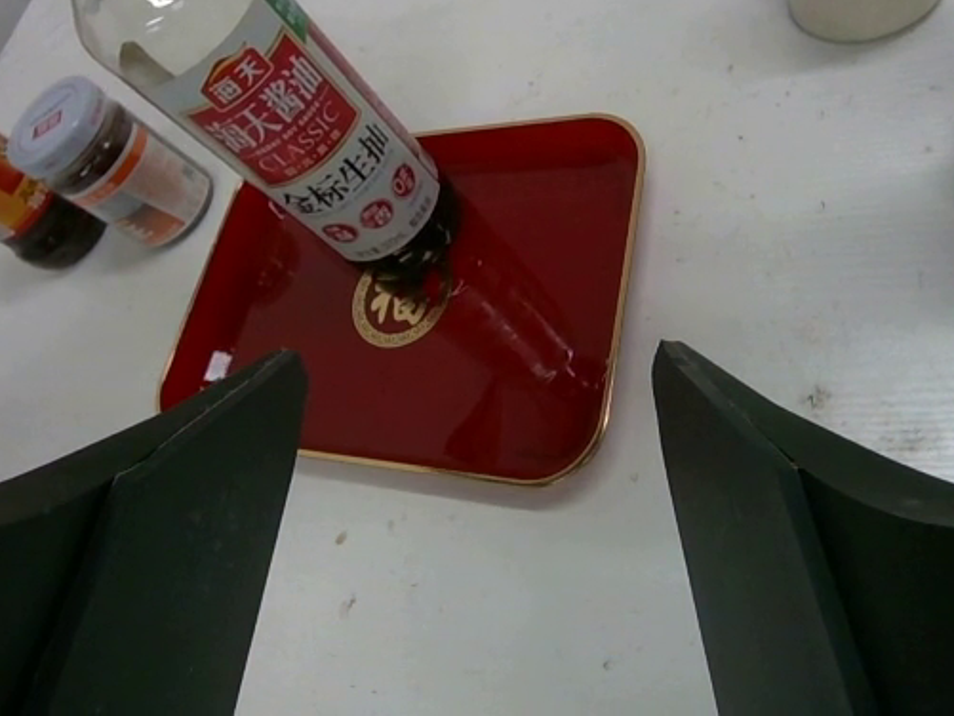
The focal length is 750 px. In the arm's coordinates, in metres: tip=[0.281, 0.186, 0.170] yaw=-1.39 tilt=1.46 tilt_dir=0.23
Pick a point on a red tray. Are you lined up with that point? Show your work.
Red tray: at (488, 381)
Going straight down, the gripper lands at: (672, 527)
Error right in the picture ~ -0.069 m
Error up in the picture ~ 0.068 m
Picture right, in the arm's axes = (cos(yaw), sin(yaw)) = (cos(-1.39), sin(-1.39)) = (0.180, -0.984)
Picture up, in the arm's axes = (-sin(yaw), cos(yaw)) = (0.984, 0.180)
Move = error right * picture right + error up * picture up = -0.069 * (0.180, -0.984) + 0.068 * (0.984, 0.180) = (0.054, 0.080) m
Goal = tip + move = (0.281, 0.186) + (0.054, 0.080) = (0.335, 0.266) m
Length of the move = sqrt(0.054**2 + 0.080**2) = 0.097 m
Lined up (within 0.02 m)? 0.097 >= 0.02, so no
